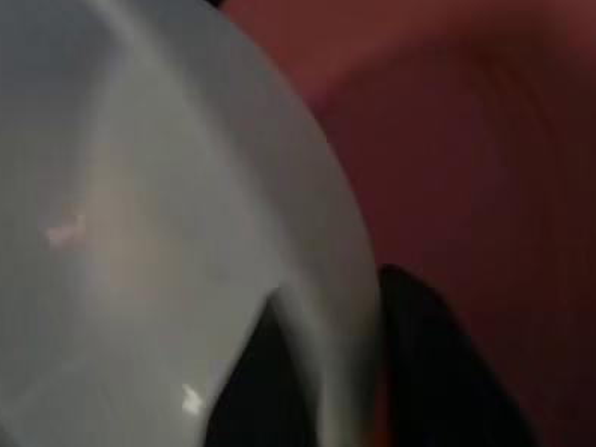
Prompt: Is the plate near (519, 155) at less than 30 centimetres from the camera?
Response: Yes

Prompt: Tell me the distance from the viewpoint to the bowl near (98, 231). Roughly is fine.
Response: About 15 centimetres

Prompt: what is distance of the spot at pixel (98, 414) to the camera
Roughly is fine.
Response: About 17 centimetres

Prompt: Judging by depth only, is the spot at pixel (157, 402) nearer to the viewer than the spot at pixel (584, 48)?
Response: No

